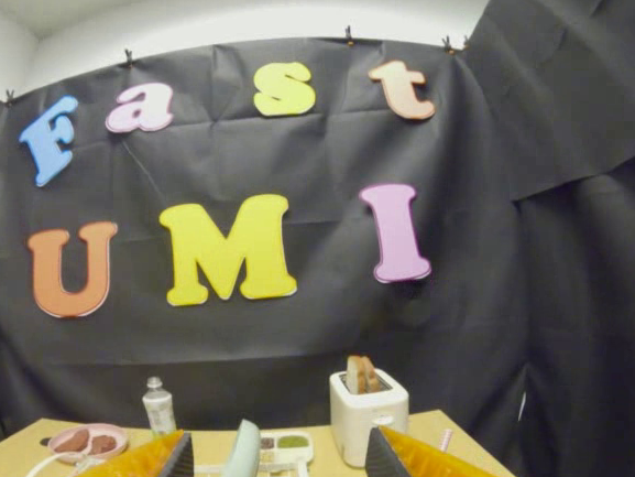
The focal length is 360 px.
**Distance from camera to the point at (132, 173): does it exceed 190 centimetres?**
No.

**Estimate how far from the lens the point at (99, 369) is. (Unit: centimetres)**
78.2 centimetres.

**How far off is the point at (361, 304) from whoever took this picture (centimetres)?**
91.0 centimetres.

